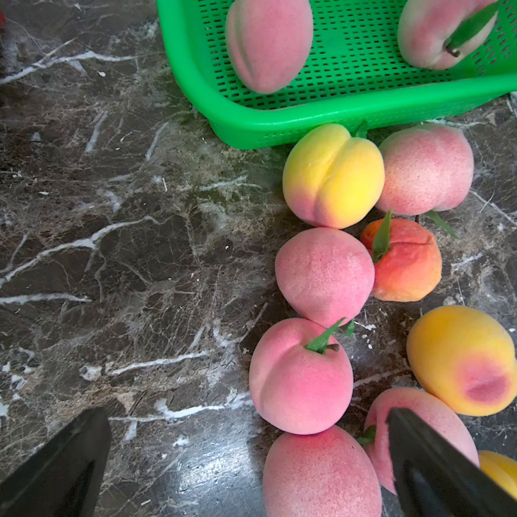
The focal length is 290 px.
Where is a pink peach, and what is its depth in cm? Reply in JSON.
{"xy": [319, 476], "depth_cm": 19.3}
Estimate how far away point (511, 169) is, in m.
0.34
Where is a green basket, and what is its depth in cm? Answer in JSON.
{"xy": [357, 83], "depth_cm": 31.6}
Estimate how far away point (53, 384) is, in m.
0.23
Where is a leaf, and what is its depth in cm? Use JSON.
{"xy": [383, 235], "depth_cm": 24.0}
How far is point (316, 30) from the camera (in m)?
0.32
